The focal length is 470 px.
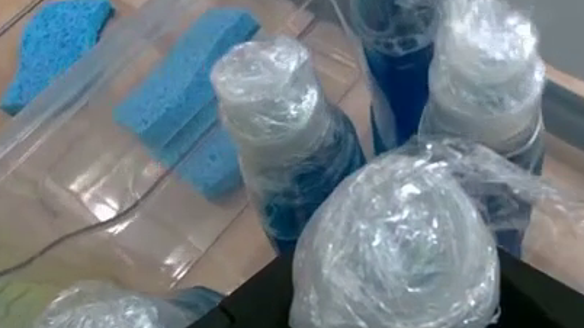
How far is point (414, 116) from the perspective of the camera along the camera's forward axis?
0.203 metres

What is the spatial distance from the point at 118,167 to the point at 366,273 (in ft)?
1.004

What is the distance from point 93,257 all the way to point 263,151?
229 mm

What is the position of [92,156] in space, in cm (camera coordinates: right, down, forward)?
(-14.1, -0.5, 35.9)

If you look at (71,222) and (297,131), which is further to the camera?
(71,222)

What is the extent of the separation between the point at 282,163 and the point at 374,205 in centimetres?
6.2

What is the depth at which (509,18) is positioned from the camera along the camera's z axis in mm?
108

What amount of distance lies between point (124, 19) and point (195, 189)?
18.9 cm

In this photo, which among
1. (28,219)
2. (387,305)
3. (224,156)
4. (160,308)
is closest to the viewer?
(387,305)

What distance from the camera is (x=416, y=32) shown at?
0.574 feet

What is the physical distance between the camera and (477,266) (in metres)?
0.070

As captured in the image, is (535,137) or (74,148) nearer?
(535,137)

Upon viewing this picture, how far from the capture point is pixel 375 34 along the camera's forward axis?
7.16 inches

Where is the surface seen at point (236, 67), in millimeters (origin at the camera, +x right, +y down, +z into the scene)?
(-14, -25, 129)

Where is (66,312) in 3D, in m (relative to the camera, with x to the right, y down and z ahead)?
(-0.047, 0.032, 0.105)

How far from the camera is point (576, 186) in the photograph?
0.247 meters

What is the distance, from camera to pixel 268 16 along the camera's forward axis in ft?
1.230

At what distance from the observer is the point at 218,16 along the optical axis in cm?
33.2

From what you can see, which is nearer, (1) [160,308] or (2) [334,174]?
(1) [160,308]

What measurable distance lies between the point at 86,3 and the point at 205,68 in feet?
0.566

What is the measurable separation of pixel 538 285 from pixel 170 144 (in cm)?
27.3

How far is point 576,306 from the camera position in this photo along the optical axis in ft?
0.222

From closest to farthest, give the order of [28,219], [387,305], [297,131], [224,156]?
[387,305] → [297,131] → [224,156] → [28,219]
